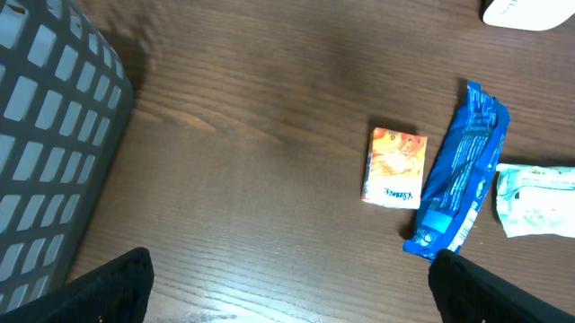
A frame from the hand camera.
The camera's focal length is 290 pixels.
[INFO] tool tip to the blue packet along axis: 0.182 m.
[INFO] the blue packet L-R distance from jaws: 0.170 m right.
